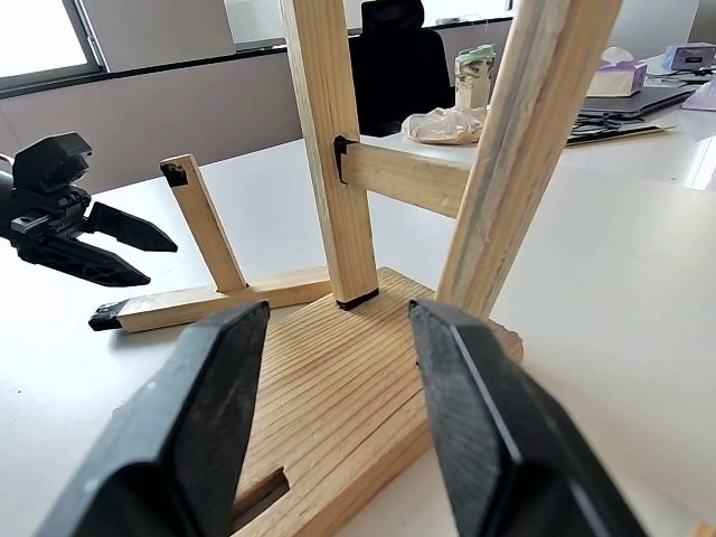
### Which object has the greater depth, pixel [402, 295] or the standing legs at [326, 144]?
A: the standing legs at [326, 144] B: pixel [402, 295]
B

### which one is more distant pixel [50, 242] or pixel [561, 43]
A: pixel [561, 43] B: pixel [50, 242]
B

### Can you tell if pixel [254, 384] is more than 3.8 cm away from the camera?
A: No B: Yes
B

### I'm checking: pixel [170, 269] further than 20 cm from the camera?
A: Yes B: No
A

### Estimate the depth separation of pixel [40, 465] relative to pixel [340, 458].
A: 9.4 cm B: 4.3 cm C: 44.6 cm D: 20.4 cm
B

